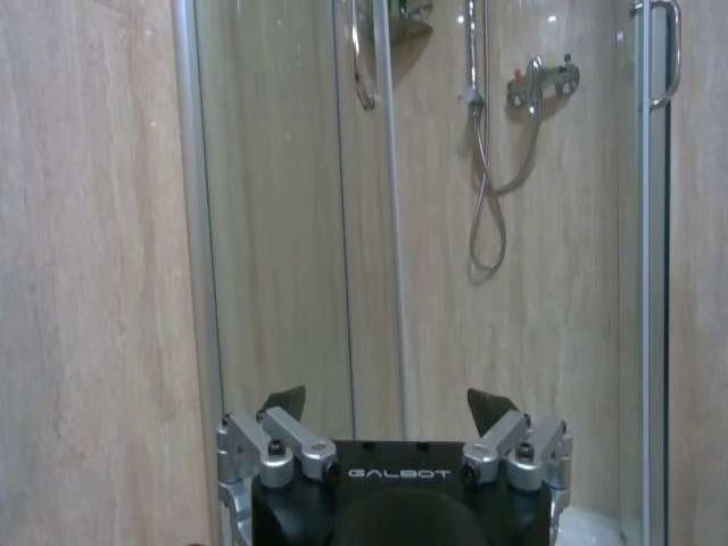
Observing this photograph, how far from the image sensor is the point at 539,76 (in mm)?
1158

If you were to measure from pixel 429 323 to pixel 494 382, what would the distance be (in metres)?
0.277

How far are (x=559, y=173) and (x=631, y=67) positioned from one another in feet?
1.477

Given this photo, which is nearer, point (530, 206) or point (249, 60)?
point (249, 60)

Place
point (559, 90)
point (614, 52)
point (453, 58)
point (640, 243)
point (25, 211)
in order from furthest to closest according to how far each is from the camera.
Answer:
point (453, 58) → point (559, 90) → point (614, 52) → point (640, 243) → point (25, 211)

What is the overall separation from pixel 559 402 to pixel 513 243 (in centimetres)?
41.0

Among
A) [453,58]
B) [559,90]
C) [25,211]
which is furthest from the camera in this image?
[453,58]

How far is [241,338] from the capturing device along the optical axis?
781mm

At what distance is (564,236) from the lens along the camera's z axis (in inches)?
46.10

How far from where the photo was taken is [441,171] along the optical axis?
1361 millimetres

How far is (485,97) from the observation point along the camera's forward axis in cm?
128.2

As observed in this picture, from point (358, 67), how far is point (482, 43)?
2.850 ft

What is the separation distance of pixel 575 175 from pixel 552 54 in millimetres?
305

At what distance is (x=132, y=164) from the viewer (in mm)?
707

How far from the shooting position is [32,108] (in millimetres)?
590

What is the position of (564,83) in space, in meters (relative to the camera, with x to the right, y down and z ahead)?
(0.613, -0.451, 1.147)

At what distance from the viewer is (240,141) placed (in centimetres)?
76.6

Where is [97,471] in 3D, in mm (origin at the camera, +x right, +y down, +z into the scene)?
(-473, 255, 645)

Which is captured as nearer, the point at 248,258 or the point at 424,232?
the point at 248,258

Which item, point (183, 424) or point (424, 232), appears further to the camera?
point (424, 232)

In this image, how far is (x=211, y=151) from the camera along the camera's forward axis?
2.536 feet

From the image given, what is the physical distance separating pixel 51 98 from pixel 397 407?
1233mm

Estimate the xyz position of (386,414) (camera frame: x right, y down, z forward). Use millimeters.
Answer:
(73, 409, 1470)
